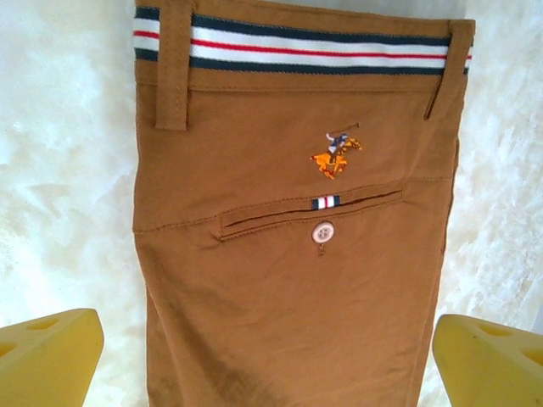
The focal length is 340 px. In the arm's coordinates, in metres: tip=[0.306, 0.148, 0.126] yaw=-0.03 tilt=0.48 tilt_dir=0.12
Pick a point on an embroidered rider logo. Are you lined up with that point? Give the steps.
Embroidered rider logo: pixel (337, 157)
Spot straight below the gripper: (185, 212)
Gap right in the image: about 0.088 m
Gap up in the image: about 0.021 m
Image right, in the arm's axes = (cos(yaw), sin(yaw)) = (cos(-0.03), sin(-0.03)) = (1.000, -0.030)
Image up, in the arm's axes = (-sin(yaw), cos(yaw)) = (0.030, 1.000)
Move = gap right * image right + gap up * image up = 0.088 * (1.000, -0.030) + 0.021 * (0.030, 1.000) = (0.089, 0.018) m
Goal = tip + move = (0.306, 0.148) + (0.089, 0.018) = (0.395, 0.166) m
Distance to move = sqrt(0.089^2 + 0.018^2) = 0.091 m
Lined up (within 0.02 m)? 0.091 >= 0.02, so no
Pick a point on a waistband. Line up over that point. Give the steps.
Waistband: pixel (314, 49)
Spot straight below the gripper: (185, 212)
Gap right in the image: about 0.067 m
Gap up in the image: about 0.077 m
Image right, in the arm's axes = (cos(yaw), sin(yaw)) = (cos(-0.03), sin(-0.03)) = (1.000, -0.030)
Image up, in the arm's axes = (-sin(yaw), cos(yaw)) = (0.030, 1.000)
Move = gap right * image right + gap up * image up = 0.067 * (1.000, -0.030) + 0.077 * (0.030, 1.000) = (0.069, 0.075) m
Goal = tip + move = (0.306, 0.148) + (0.069, 0.075) = (0.375, 0.223) m
Distance to move = sqrt(0.069^2 + 0.075^2) = 0.102 m
Lined up before moving (within 0.02 m)? 0.102 >= 0.02, so no
